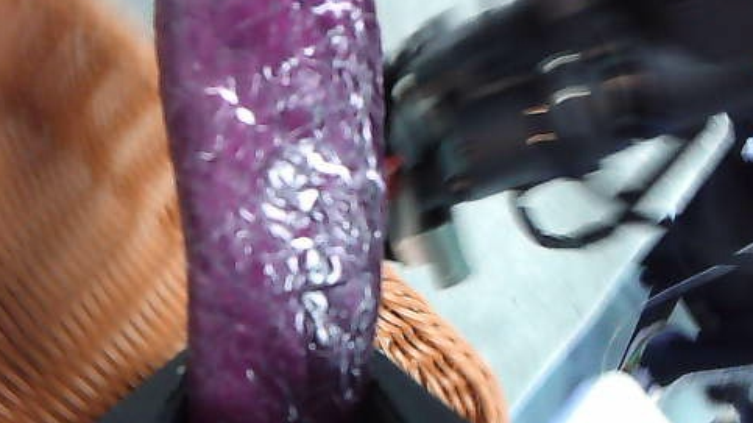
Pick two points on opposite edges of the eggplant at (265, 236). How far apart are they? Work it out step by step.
Actual size ~ 2.8 cm
Opposite edges: (185, 243), (384, 228)
Size in pixels = sqrt((384 - 185)**2 + (243 - 228)**2) = 200 px
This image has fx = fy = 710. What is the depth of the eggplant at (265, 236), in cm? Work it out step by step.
Depth = focal length * actual size / size in pixels = 710 * 2.8 / 200 = 9.9 cm
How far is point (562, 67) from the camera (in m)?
0.24
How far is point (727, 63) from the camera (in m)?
0.23
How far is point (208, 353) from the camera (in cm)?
9.9
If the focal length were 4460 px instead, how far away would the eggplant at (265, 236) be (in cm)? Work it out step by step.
Depth = focal length * actual size / size in pixels = 4460 * 2.8 / 200 = 62.4 cm
